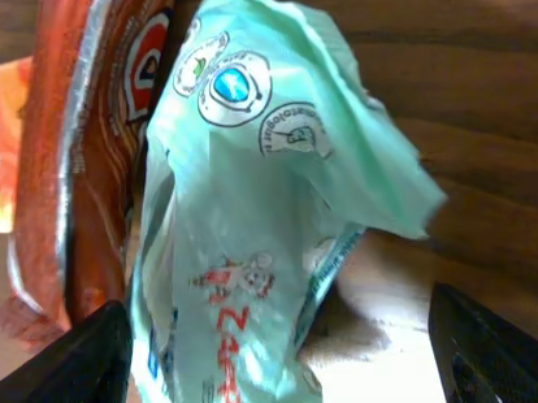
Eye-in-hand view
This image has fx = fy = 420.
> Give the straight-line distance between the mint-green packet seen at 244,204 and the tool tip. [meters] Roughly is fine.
0.03
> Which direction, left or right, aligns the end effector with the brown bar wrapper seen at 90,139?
left
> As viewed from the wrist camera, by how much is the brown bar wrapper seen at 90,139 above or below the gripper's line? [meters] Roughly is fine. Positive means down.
-0.04
